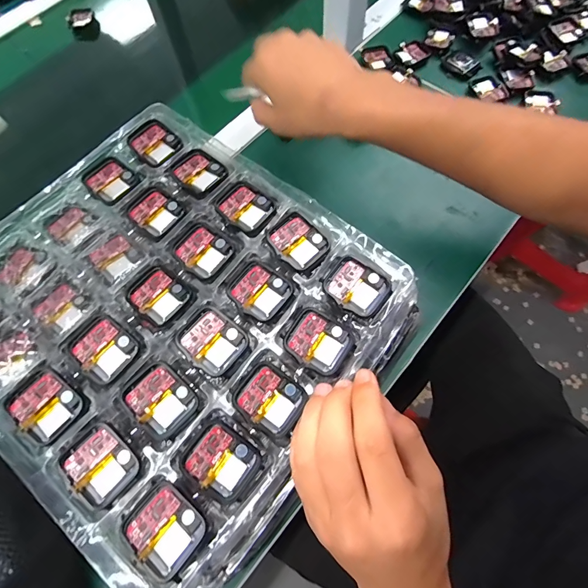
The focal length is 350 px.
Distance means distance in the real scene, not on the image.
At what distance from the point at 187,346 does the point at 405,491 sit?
0.511 ft

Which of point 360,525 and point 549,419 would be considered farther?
point 549,419

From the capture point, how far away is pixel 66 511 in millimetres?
206

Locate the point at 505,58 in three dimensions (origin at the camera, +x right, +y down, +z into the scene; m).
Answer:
(0.273, -0.305, 0.455)

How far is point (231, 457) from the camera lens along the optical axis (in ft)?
0.730

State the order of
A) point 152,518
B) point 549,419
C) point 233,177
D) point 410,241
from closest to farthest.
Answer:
point 152,518 → point 233,177 → point 410,241 → point 549,419

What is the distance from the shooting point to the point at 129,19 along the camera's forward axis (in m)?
0.830

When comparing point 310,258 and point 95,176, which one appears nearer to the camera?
point 310,258

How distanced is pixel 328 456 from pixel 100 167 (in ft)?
0.971

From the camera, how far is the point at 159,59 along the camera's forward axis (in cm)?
76.6

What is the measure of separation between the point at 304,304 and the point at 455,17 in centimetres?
48.8

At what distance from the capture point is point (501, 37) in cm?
46.7

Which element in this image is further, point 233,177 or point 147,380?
point 233,177

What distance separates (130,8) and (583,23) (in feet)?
2.930

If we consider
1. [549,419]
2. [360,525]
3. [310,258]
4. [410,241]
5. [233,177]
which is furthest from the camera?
[549,419]

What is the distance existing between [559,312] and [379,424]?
121.1cm

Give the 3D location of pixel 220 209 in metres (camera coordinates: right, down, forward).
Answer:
(-0.059, -0.068, 0.282)

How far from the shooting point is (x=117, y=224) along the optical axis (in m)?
0.291

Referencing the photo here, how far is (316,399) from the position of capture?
22.1 cm

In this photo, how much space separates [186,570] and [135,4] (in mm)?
1072

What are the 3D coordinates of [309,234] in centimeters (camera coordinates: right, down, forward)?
(1.2, -4.6, 27.1)

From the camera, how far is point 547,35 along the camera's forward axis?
18.35 inches

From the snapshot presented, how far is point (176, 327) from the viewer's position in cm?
25.8
